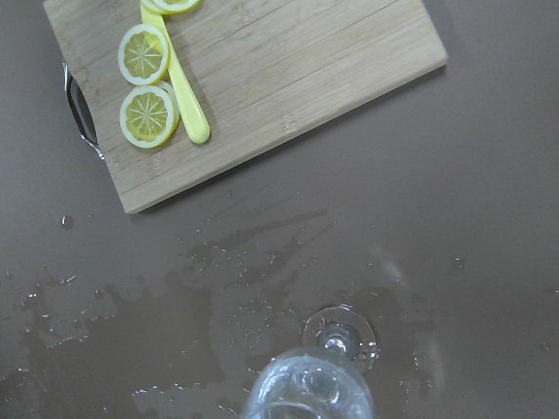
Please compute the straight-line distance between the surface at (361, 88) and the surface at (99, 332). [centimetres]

35.9

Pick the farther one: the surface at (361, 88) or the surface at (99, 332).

surface at (99, 332)

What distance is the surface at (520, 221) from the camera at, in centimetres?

36.9

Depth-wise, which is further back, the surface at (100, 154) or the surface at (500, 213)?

surface at (100, 154)

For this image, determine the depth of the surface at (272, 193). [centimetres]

42.3

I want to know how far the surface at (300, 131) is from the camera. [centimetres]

40.1

